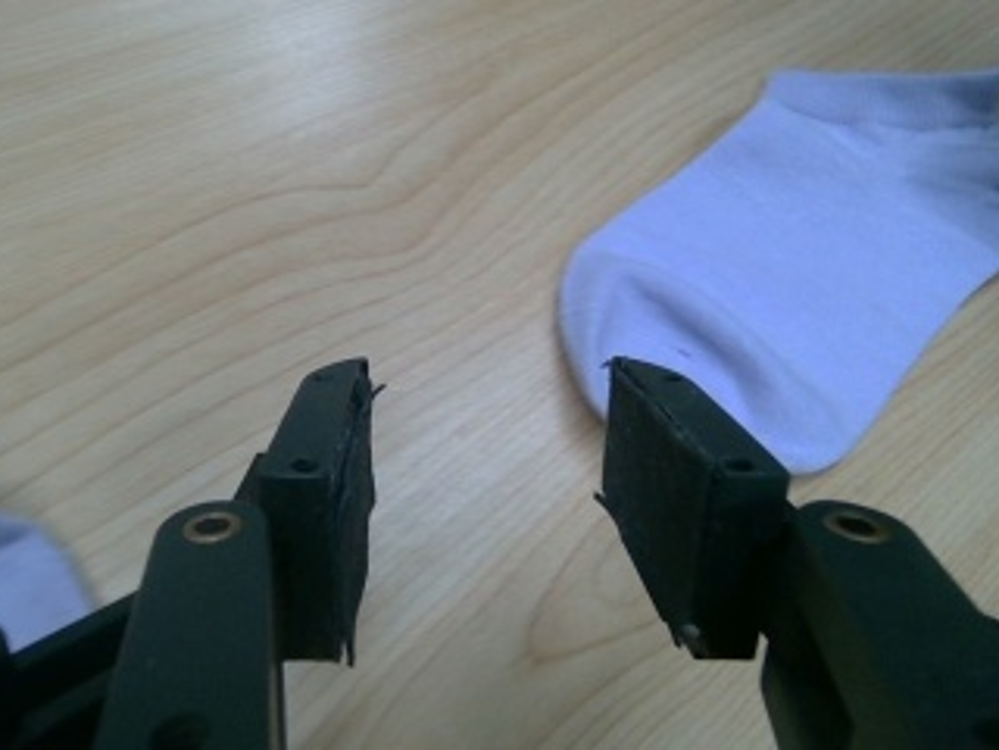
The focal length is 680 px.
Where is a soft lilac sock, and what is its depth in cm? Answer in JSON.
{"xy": [785, 273], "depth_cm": 18.4}
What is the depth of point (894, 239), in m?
0.195
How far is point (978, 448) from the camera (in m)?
0.166
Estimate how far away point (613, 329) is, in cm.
16.5
